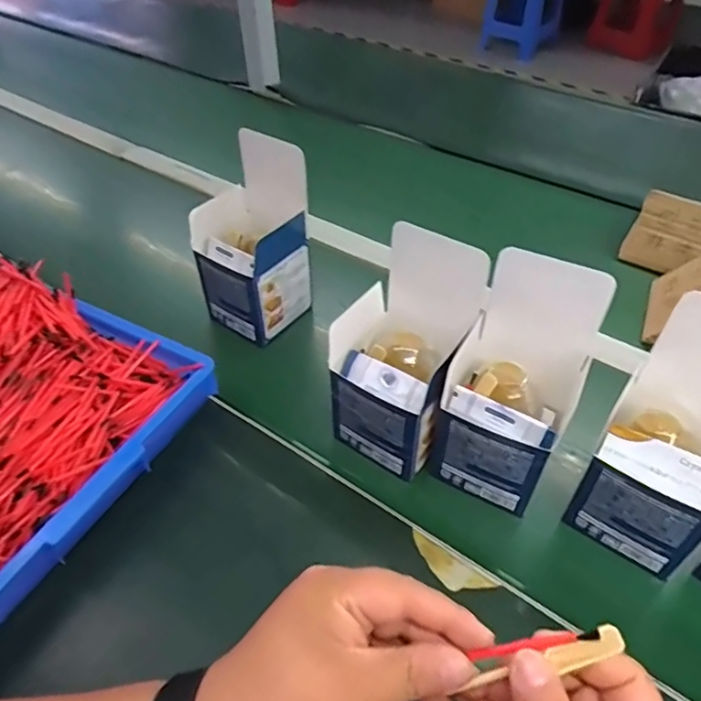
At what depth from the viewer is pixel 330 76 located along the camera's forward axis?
1.092 metres

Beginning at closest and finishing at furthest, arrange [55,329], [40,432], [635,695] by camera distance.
[635,695] < [40,432] < [55,329]

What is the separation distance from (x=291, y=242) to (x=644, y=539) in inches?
15.13

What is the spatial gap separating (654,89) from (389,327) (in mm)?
2352

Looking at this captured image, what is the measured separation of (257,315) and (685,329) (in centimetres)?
36.1

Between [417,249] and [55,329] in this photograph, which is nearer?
[417,249]

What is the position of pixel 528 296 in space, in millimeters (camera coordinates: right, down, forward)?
(131, -40, 410)

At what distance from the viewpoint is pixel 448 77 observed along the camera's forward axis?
108.5cm

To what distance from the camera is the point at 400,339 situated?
0.446 metres

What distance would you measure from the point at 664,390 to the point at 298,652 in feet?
1.021

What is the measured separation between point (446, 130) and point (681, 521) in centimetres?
95.0

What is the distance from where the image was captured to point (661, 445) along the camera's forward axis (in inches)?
14.95

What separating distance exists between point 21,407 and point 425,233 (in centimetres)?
34.3

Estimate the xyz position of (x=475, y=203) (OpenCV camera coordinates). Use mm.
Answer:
(219, -258, 975)

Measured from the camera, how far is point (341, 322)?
1.423 feet

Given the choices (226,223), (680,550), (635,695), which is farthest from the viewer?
(226,223)

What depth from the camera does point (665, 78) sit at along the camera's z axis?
2.257m

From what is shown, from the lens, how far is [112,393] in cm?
47.2

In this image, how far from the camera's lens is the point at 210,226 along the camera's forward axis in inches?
21.93

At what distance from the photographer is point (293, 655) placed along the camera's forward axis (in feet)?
0.869

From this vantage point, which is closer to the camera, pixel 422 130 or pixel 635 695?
pixel 635 695

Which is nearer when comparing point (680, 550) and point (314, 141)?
point (680, 550)

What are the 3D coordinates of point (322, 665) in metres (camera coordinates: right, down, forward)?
(-0.013, 0.146, 0.262)
